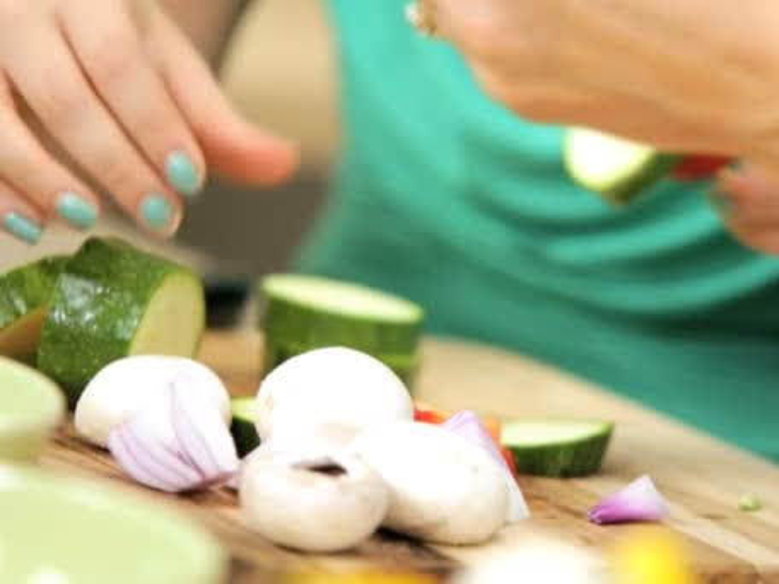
The sliced red onion near column 176, row 443 appears at a camera distance of 779 mm.
The distance between the camera and the white mushroom near column 436, row 482 comes out to 759 mm.
Of the spot at pixel column 231, row 146 and the spot at pixel column 422, row 480, the shallower in depth is the spot at pixel column 422, row 480.
The camera is separated from the spot at pixel column 123, row 308 by 871 mm.
